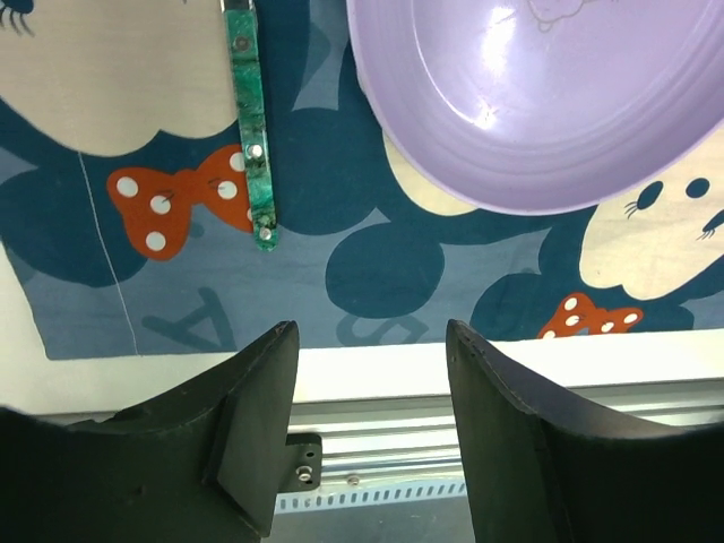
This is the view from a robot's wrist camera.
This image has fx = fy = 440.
<question>Estimate the camera's range to the green-handled utensil located at x=251, y=125. (Unit: centimetres) Number only.</question>
<answer>19.9</answer>
<question>How far are pixel x=549, y=372 and the plate located at x=533, y=102 from each other? (Unit: centimetres) Number only.</question>
<answer>22.6</answer>
<question>Given the plate located at x=533, y=102 and pixel x=76, y=40, return the one closer to the camera.</question>
<answer>pixel x=76, y=40</answer>
<question>Which of pixel x=132, y=129 and pixel x=549, y=372 is at the front, depth-wise?</question>
<answer>pixel x=132, y=129</answer>
<question>Which would the camera see as farther away: pixel x=260, y=166 or pixel x=7, y=347?</question>
<answer>pixel x=7, y=347</answer>
